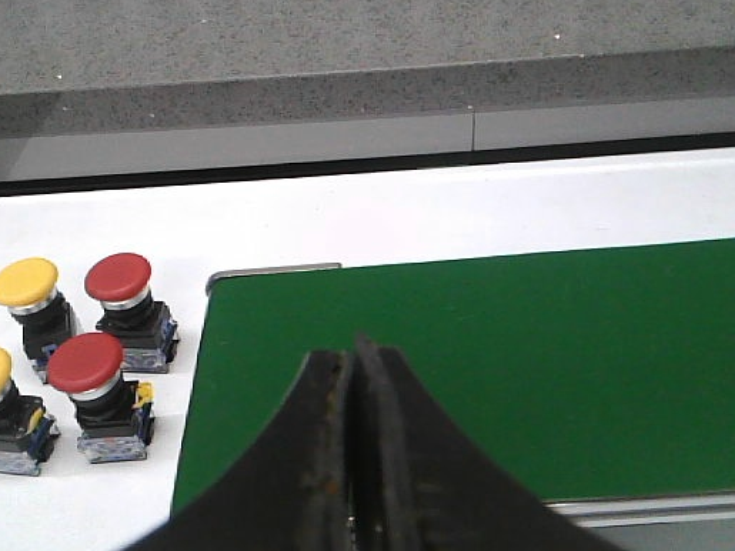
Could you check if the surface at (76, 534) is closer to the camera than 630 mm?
yes

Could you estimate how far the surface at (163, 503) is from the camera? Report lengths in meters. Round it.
0.38 m

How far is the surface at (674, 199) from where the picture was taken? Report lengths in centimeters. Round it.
54 cm

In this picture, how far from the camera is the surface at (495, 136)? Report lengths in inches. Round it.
23 in

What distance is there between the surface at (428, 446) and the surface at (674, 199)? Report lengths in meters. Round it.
0.52 m

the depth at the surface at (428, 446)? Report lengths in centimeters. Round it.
8 cm

